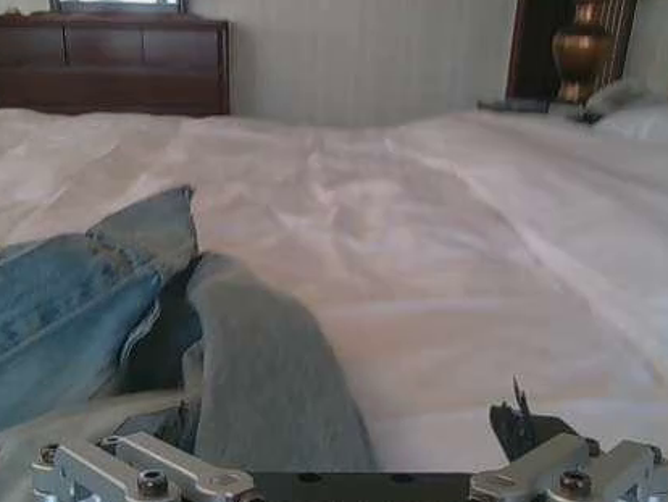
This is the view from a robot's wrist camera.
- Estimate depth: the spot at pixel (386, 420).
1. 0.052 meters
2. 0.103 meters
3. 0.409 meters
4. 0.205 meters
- 3
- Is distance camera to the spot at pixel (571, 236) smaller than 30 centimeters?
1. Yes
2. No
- 2
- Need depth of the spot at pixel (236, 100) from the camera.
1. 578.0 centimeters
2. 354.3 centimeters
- 2
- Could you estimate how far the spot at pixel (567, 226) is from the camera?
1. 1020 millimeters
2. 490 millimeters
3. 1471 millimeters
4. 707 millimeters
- 4
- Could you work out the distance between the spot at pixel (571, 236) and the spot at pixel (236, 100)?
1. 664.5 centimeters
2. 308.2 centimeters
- 2
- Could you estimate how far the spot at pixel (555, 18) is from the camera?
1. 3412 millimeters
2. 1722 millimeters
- 1
